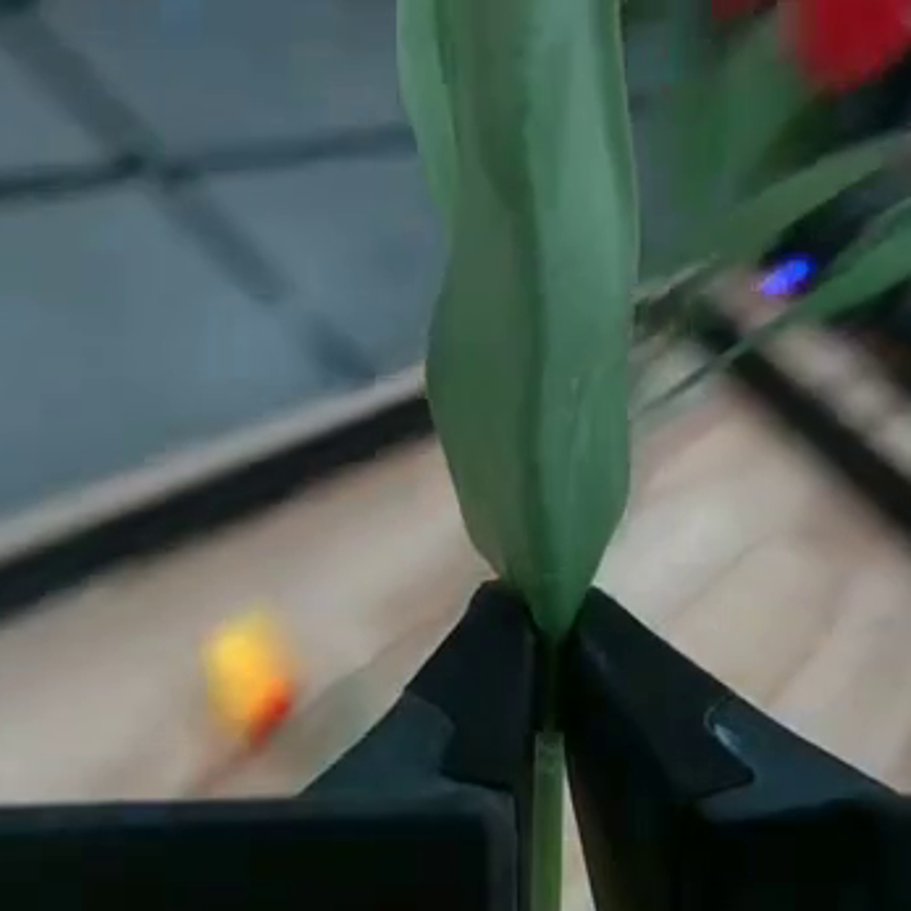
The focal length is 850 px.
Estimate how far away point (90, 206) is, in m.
1.853
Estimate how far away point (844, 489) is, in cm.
65.7
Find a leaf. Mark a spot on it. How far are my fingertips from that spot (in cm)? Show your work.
Where the fingertips would meet: pixel (547, 629), depth ≈ 11.0 cm
Leaf: pixel (526, 368), depth ≈ 9.3 cm
Forward = object depth − fingertip depth = 9.3 − 11.0 = -1.7 cm
Right of the fingertips ≈ -0.4 cm
Down from the fingertips ≈ -3.1 cm
Straight-line distance = √(forward² + right² + down²) = √((-1.7)² + (-0.4)² + (-3.1)²) = 3.6 cm
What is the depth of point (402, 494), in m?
0.467
